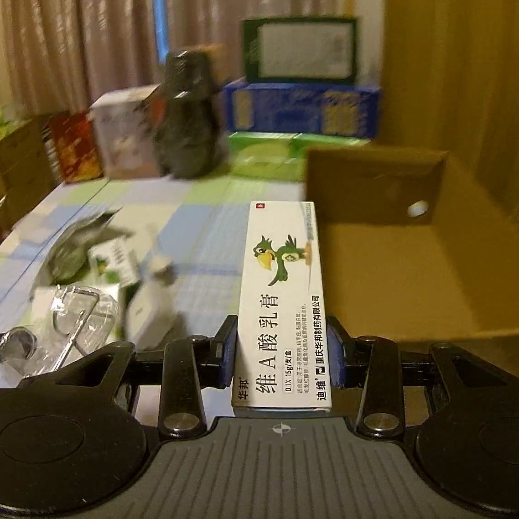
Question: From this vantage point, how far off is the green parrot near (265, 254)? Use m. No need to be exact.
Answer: About 0.15 meters.

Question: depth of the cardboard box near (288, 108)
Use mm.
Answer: Estimated at 555 millimeters.

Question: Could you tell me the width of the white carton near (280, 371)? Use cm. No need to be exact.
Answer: About 3 centimeters.

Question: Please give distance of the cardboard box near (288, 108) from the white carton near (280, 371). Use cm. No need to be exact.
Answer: Around 52 centimeters, point to point.

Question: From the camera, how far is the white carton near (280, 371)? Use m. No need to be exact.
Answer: Somewhere near 0.11 meters.

